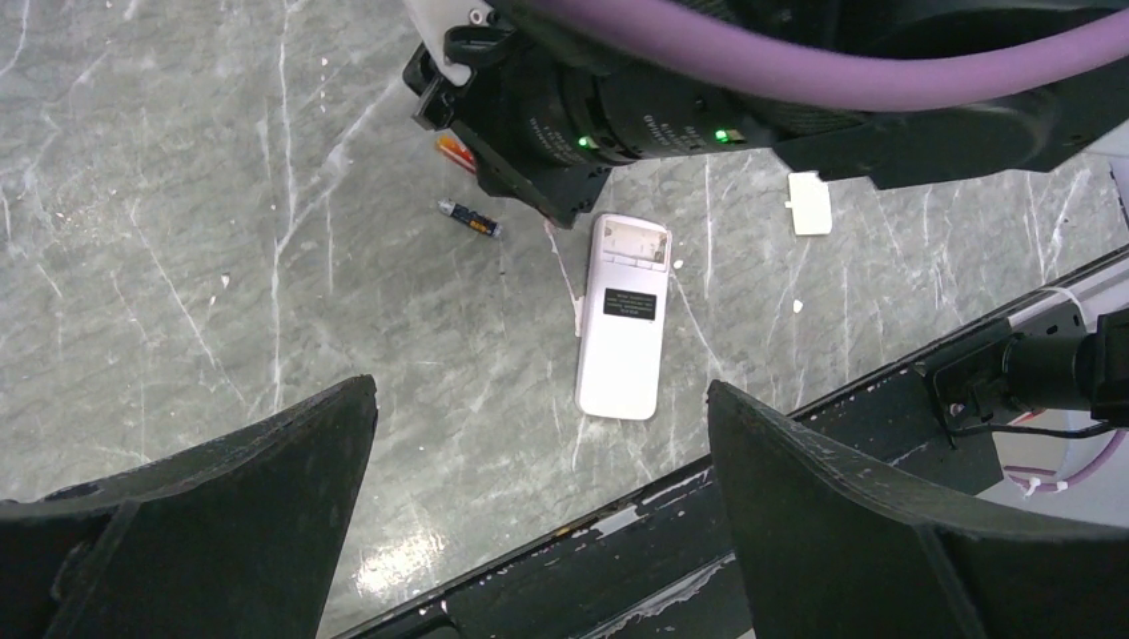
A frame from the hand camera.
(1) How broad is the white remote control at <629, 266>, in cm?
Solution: Approx. 5 cm
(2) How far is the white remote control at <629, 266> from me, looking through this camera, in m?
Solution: Approx. 0.38 m
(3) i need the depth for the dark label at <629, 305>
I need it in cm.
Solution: Approx. 38 cm
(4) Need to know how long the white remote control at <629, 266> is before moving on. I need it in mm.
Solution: Approx. 132 mm
